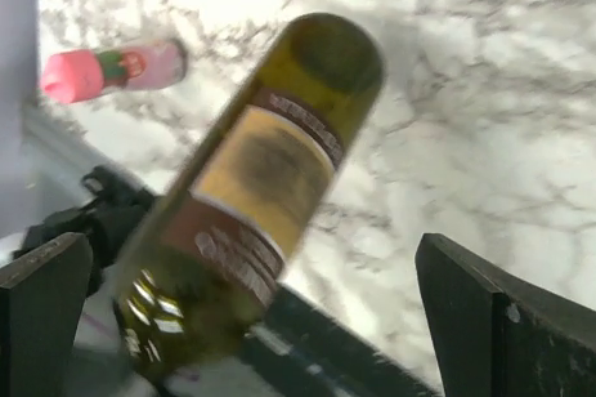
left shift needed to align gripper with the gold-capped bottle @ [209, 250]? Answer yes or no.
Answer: Yes
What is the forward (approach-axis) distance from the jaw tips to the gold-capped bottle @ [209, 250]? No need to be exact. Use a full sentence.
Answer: Projected onto the approach axis, the distance from the fingertips to the gold-capped bottle @ [209, 250] comes to 5 centimeters.
